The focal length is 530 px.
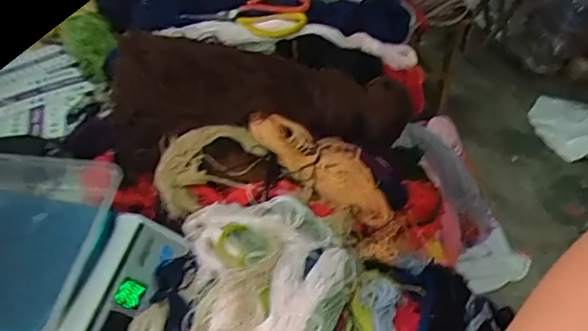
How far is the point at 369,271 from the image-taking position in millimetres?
606

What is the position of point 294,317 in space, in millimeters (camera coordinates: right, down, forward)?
(0, 139, 483)

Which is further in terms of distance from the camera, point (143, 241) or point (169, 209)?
point (169, 209)

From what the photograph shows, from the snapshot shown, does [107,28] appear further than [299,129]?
Yes

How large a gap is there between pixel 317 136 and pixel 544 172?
146.4 centimetres

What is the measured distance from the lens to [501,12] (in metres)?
2.408

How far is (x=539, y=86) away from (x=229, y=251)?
206.4 centimetres

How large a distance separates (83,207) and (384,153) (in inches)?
15.38

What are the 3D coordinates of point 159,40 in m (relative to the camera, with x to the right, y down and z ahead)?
(-0.173, -0.160, 0.677)

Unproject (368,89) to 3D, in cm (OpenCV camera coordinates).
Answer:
(9.7, -9.9, 68.4)

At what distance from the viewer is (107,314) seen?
51.4 cm

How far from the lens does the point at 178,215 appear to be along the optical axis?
2.134 ft

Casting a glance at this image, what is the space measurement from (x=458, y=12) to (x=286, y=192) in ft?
4.600

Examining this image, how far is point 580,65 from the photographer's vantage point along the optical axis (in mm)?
2321

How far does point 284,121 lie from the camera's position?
658 mm

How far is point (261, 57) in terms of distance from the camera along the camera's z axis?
0.691 m

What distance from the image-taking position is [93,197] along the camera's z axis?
1.986 ft

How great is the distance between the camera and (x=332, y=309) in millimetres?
504

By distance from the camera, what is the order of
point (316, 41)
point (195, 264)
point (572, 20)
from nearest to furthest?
point (195, 264), point (316, 41), point (572, 20)

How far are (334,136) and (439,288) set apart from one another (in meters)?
0.222

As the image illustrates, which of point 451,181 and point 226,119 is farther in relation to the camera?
point 451,181

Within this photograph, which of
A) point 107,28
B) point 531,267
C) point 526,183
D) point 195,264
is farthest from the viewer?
point 526,183

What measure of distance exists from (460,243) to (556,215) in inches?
16.73
